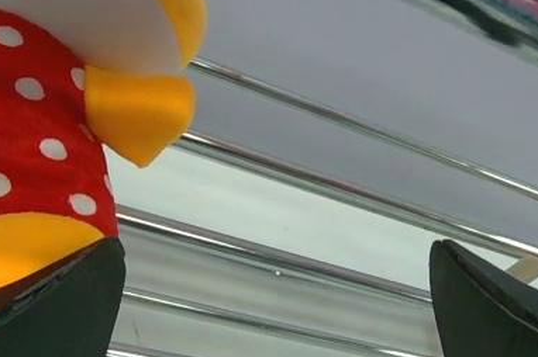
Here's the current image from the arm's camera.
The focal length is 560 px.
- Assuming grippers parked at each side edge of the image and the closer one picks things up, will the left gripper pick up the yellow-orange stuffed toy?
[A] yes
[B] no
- A
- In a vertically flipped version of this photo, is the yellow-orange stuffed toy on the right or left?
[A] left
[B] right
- A
